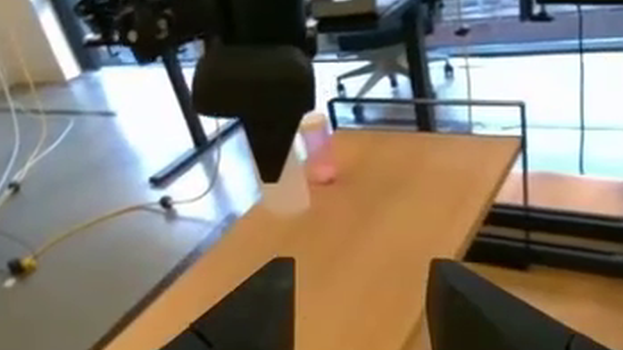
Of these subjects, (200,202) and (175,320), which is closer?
(175,320)

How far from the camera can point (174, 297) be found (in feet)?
1.415

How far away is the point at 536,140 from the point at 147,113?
255.2 centimetres

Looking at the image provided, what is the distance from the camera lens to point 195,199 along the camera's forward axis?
2766 millimetres

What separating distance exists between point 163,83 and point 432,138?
13.525ft

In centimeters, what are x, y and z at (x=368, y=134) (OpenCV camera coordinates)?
(5.8, -4.1, 59.5)

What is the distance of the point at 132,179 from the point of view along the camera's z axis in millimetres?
3083

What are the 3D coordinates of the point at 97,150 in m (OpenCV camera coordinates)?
(-1.319, -0.147, 3.549)

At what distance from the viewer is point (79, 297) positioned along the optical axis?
225.1cm

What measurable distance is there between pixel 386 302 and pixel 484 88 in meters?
2.866

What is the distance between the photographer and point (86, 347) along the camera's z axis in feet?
6.510

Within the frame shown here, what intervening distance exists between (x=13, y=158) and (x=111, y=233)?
63.04 inches

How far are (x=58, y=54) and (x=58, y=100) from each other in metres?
0.419

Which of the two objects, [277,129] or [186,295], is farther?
[186,295]

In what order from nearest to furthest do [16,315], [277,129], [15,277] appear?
[277,129]
[16,315]
[15,277]

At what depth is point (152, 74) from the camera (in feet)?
15.376

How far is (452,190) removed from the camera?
18.56 inches

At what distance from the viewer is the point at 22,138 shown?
406.5 centimetres

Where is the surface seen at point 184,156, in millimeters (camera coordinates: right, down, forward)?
(-704, -102, 3208)

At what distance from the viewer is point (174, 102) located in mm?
3978

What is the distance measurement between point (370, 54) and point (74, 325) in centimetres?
192.0

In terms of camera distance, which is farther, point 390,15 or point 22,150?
point 22,150

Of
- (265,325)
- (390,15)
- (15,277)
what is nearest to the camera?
(265,325)
